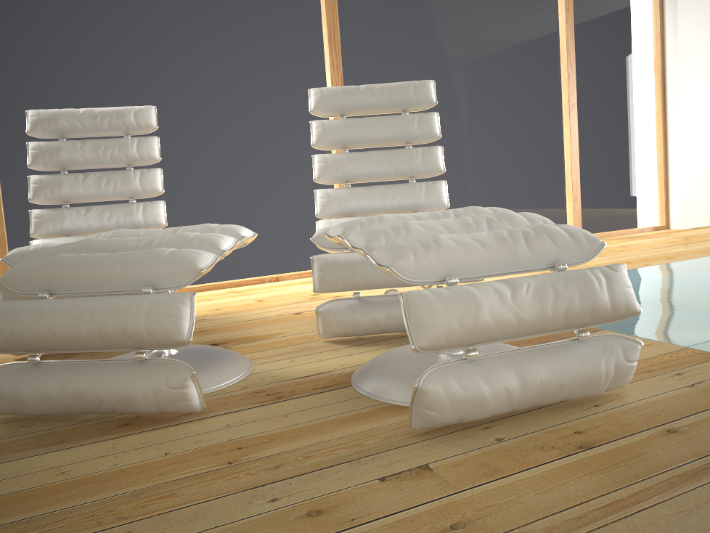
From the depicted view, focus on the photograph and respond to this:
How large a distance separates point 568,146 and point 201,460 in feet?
13.4

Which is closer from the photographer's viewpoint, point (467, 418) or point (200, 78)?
point (467, 418)

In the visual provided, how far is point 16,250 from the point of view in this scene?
227 cm

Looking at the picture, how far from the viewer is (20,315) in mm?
1524

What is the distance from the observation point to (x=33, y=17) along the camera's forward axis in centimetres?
312

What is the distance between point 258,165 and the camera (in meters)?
3.68

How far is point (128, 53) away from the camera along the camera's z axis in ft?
10.9

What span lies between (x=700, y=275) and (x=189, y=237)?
2375mm

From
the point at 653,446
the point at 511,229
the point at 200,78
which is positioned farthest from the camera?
the point at 200,78

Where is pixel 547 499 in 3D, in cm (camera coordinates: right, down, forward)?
(31, 37, 104)

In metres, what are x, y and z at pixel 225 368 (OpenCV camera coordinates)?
(-0.37, 0.29, 1.84)

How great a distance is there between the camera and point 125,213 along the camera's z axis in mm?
2824

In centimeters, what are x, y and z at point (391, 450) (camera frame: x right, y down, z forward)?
(7, 36, 127)

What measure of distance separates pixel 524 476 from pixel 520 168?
365 cm

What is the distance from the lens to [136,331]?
1471 millimetres

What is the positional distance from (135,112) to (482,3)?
251 centimetres

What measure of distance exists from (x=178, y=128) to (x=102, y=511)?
2.68m

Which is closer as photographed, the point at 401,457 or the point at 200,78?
the point at 401,457

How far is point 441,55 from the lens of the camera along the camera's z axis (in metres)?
4.16

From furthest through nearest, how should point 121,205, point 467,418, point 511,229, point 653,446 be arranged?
point 121,205 → point 511,229 → point 467,418 → point 653,446

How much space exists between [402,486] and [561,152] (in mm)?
4008

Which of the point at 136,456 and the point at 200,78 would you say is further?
the point at 200,78

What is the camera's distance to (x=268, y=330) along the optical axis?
2455mm
